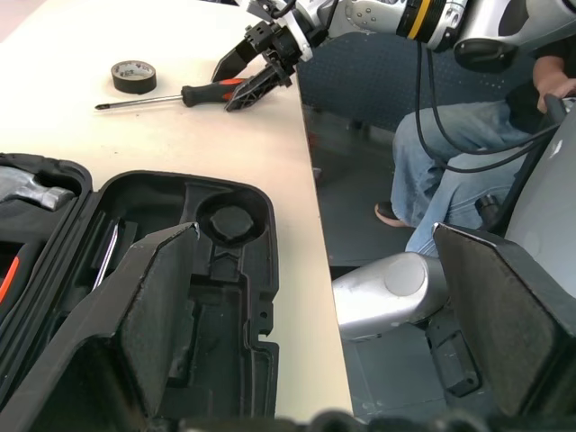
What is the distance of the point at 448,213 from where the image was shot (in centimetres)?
83.9

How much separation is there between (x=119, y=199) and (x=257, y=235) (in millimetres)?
115

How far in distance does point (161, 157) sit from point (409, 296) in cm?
31.9

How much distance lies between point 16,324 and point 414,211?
38.24 inches

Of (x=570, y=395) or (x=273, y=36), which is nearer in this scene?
(x=570, y=395)

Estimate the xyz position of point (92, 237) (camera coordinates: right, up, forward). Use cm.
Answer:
(-14.0, -1.4, 25.2)

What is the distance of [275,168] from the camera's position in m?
0.368

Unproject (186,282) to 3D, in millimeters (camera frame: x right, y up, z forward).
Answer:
(-27, -17, 95)

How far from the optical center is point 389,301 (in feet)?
1.431

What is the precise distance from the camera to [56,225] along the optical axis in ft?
0.822

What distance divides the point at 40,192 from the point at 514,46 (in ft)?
1.409

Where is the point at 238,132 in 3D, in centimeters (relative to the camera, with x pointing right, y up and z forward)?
(-5.5, 9.6, 39.6)

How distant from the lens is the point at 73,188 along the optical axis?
0.282 m

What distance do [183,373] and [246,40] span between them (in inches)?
14.67

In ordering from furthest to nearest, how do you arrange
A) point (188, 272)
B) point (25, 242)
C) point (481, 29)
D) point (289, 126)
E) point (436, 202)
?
1. point (436, 202)
2. point (289, 126)
3. point (481, 29)
4. point (25, 242)
5. point (188, 272)

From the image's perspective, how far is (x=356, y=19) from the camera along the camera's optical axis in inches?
14.74

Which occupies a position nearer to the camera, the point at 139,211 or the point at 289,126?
the point at 139,211

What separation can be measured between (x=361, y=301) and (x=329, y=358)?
231 mm

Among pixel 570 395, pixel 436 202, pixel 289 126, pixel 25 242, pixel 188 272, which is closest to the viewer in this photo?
pixel 570 395

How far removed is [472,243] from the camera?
8.4cm

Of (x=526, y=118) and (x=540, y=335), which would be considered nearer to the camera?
(x=540, y=335)

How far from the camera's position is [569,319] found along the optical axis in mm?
59

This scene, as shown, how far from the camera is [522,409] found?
6.6cm
